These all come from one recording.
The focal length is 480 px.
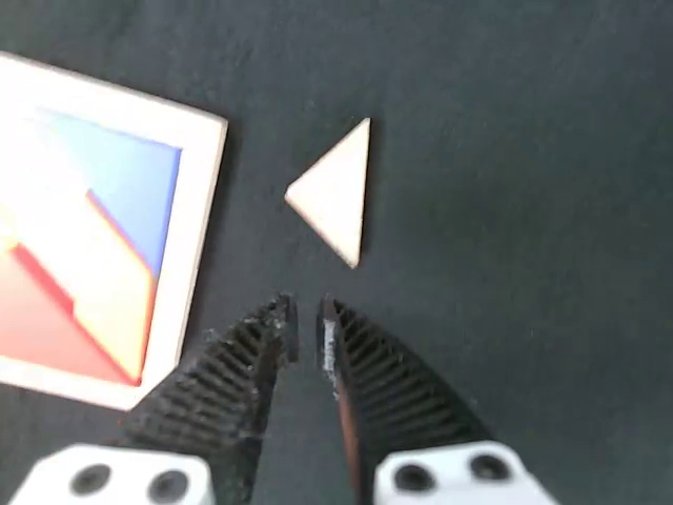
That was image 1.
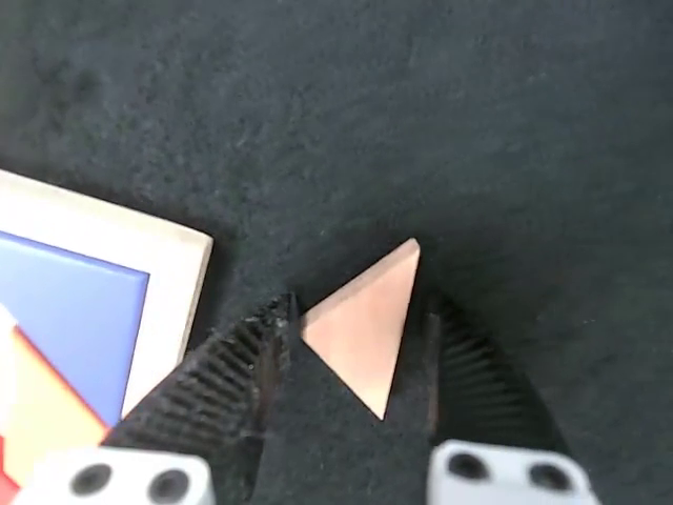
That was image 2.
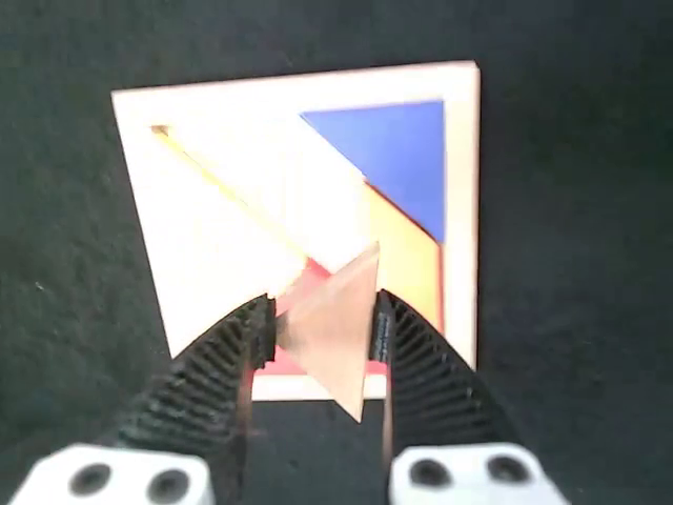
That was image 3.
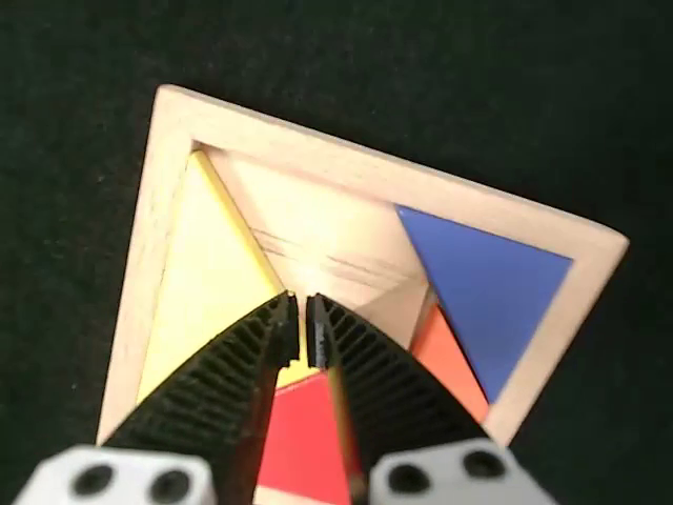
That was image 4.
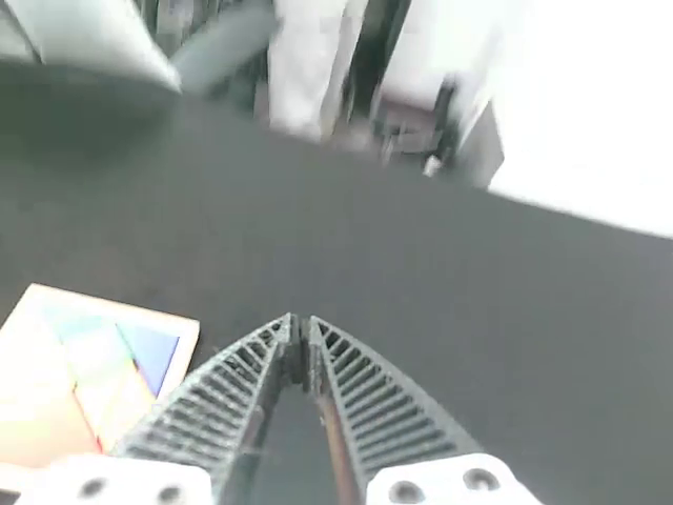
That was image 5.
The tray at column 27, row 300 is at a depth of 335 mm.
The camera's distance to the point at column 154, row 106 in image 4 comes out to 117 mm.
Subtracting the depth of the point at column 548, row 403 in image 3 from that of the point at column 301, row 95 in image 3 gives -34 mm.
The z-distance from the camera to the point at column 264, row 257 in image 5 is 396 mm.
